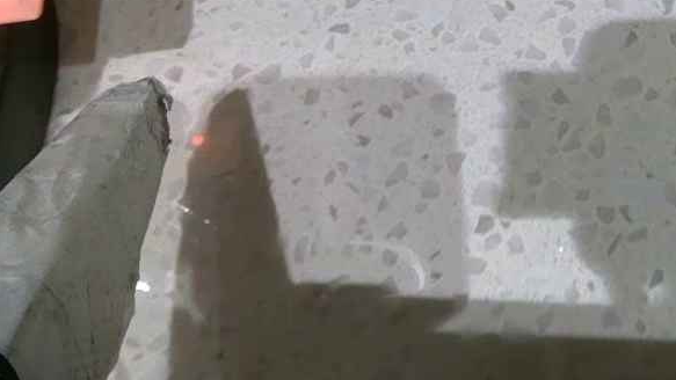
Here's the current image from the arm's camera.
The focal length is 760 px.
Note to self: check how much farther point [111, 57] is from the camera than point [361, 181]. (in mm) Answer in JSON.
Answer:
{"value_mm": 22}
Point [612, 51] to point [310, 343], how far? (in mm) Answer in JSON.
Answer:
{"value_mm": 76}
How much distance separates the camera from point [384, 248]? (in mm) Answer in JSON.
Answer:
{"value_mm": 137}
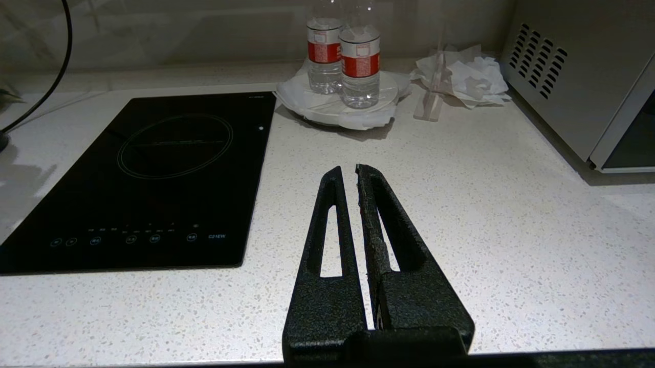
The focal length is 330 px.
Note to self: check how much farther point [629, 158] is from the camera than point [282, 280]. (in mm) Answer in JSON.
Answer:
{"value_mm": 69}
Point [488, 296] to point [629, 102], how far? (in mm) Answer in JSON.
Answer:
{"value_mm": 303}
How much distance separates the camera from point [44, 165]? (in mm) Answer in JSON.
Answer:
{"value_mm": 541}
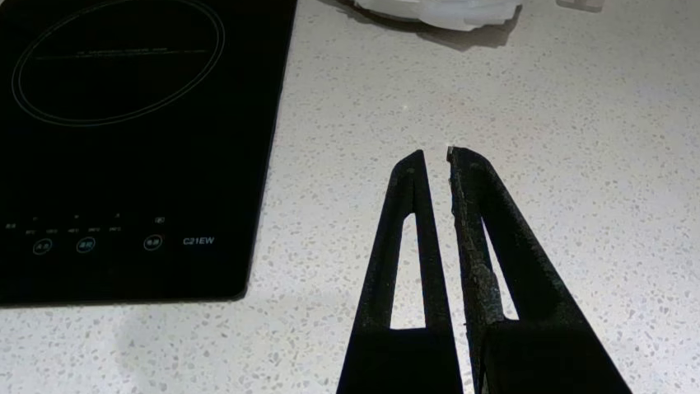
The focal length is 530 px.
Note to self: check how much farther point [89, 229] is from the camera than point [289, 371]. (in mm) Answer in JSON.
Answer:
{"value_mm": 74}
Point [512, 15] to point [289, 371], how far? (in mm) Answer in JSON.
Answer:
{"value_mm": 349}
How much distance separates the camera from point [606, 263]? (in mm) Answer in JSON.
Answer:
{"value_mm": 337}
